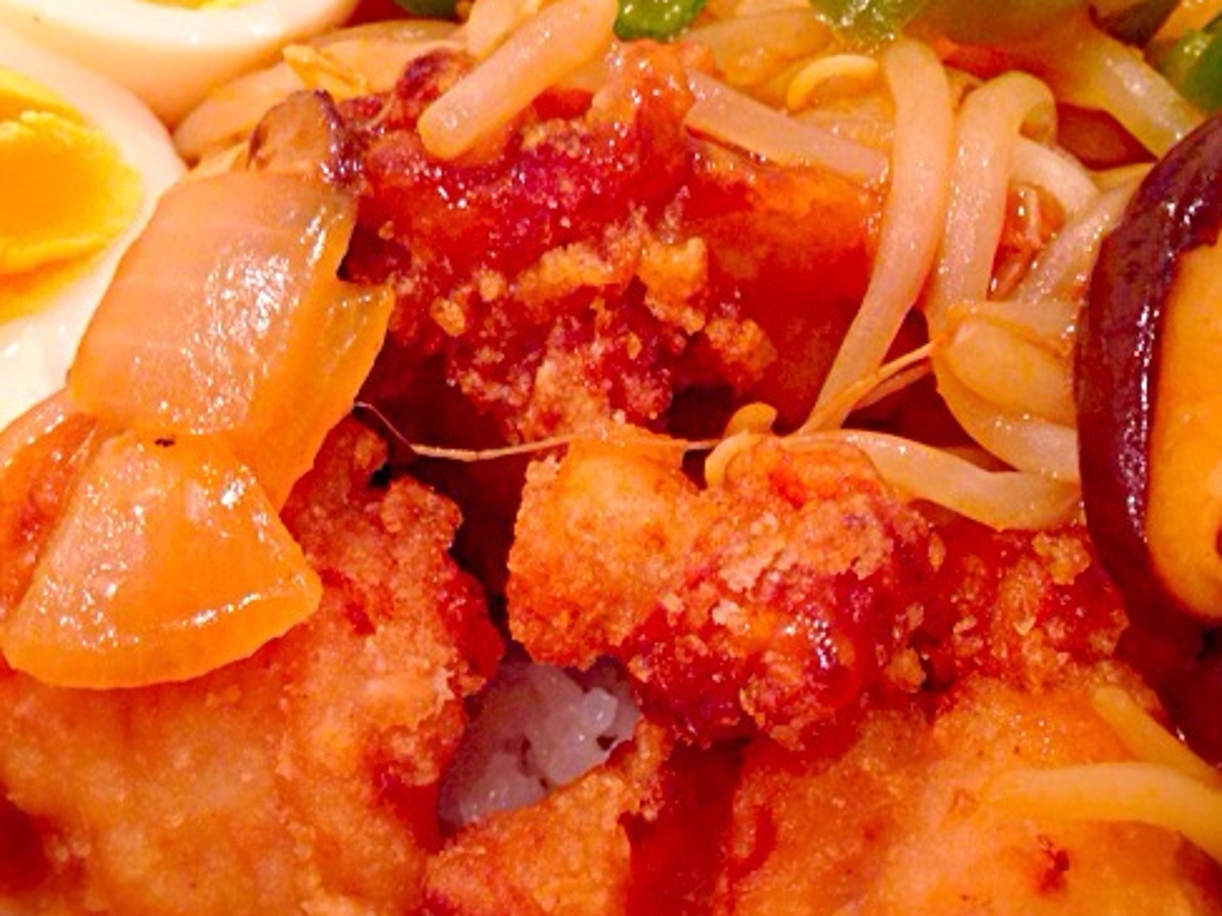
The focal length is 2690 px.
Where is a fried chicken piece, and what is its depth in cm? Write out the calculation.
Location: (819, 884)
Edge pixels: (435, 914), (1195, 854)
Size in the image = √((1195 - 435)² + (914 - 854)²) = 762 px
Actual size ≈ 5.3 cm
Distance = focal length × actual size / size in the image = 2690 × 5.3 / 762 = 18.7 cm
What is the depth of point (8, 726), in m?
0.19
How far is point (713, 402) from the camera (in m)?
0.21
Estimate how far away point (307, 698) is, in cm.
19.2
